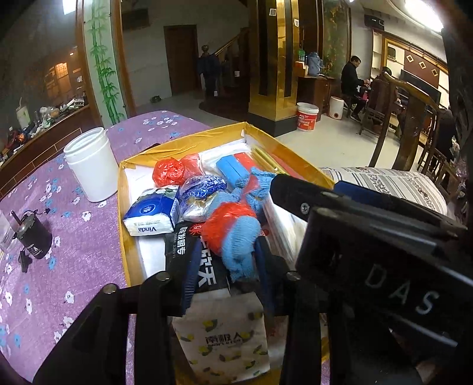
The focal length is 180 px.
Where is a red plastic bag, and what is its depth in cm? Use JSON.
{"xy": [217, 226], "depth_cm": 13.2}
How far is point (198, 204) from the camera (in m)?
0.174
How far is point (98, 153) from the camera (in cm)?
22.3
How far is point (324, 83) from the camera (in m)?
2.155
